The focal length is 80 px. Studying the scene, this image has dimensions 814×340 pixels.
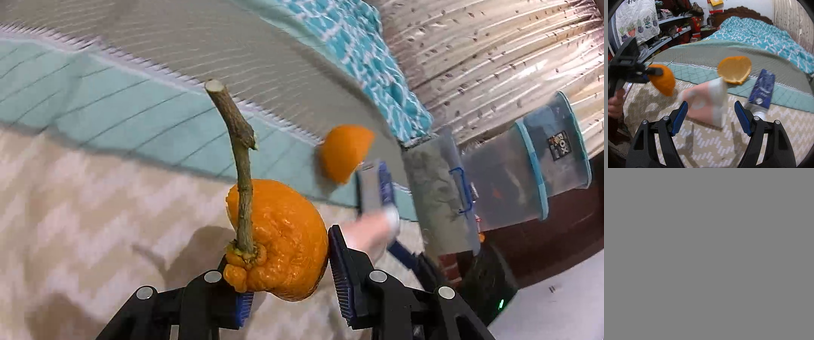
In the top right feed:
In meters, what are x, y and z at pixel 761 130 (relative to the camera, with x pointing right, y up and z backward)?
(0.046, -0.042, -0.052)

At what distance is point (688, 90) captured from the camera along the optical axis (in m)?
0.137

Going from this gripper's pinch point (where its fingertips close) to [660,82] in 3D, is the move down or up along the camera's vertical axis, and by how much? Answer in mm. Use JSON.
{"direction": "up", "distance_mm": 39}

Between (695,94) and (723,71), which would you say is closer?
(695,94)

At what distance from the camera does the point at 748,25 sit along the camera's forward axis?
120.7cm

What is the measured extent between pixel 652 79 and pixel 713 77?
0.569 ft

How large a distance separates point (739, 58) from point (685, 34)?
190.9 cm

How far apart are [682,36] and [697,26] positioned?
51.0cm

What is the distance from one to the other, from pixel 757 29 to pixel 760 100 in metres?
1.566

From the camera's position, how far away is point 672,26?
1108 millimetres

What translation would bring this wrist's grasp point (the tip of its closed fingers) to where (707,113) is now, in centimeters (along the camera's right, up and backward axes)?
(-0.6, -1.6, -0.2)

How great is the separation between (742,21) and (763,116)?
199.7cm

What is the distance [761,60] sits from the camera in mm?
305

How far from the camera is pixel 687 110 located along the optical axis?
109 mm

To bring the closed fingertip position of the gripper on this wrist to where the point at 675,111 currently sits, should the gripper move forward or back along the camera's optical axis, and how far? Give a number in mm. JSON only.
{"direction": "back", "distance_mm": 44}

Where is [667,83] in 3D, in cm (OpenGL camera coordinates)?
(-9.6, 0.0, -16.0)

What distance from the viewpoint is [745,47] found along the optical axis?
0.386m

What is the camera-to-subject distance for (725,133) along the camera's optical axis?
0.131 meters

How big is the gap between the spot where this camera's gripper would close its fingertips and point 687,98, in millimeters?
45

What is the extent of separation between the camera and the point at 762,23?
3.748ft

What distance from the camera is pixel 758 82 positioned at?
147mm

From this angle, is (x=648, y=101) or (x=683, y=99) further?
(x=648, y=101)

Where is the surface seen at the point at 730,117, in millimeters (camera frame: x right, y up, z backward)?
(41, -72, -153)

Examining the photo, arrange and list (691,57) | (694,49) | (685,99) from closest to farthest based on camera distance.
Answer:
(685,99) < (691,57) < (694,49)

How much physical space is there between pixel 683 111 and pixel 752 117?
3.30 inches

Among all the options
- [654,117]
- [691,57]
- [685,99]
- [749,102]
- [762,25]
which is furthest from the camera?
[762,25]

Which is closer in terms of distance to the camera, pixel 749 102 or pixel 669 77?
pixel 749 102
